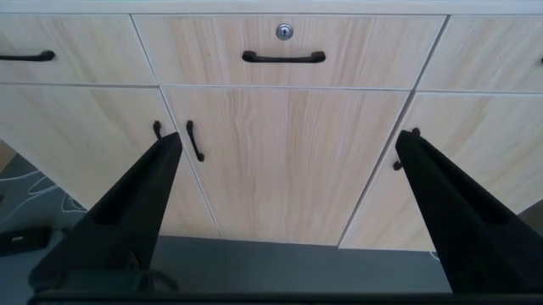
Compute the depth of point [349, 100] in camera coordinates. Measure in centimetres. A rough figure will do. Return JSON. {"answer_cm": 46}
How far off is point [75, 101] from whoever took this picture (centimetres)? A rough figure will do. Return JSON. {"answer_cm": 50}
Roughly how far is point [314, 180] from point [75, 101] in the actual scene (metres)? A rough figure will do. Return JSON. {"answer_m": 0.51}
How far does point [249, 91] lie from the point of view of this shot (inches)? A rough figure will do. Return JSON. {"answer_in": 18}
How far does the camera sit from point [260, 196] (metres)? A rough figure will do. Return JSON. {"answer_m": 0.71}
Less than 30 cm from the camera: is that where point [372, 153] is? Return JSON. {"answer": false}
